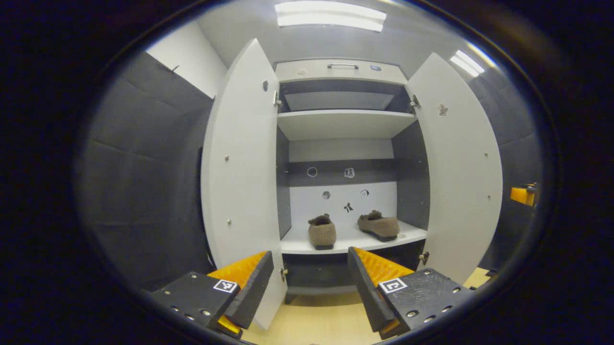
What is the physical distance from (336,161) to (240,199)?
53.6 centimetres

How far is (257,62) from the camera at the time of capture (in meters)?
0.258

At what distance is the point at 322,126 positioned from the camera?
540 mm

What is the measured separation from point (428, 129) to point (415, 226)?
402 millimetres

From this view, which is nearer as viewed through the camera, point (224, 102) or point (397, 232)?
point (224, 102)

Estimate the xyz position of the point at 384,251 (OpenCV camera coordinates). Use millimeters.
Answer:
(364, 412, 569)

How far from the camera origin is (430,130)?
33.3cm

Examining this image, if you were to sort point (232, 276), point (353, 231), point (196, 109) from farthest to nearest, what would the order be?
point (196, 109)
point (353, 231)
point (232, 276)

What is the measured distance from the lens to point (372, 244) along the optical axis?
0.396 m

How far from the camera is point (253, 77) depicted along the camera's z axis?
0.842 feet

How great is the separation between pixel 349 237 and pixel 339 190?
252mm

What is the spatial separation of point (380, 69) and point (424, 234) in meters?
0.696

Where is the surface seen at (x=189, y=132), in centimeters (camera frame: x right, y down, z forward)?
(-81.6, -32.3, 78.9)

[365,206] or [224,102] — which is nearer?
[224,102]

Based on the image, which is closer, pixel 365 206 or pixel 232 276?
pixel 232 276

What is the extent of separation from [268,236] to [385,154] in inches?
25.50

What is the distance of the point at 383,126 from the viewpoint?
521mm

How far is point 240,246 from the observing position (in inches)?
7.83

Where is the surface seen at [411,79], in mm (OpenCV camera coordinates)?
(372, -385, 344)

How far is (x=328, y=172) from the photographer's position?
68.8cm

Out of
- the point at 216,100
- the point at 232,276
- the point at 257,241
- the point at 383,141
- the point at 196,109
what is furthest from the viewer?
the point at 196,109

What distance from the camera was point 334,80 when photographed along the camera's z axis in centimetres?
44.0

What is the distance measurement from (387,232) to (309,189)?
40.1 centimetres
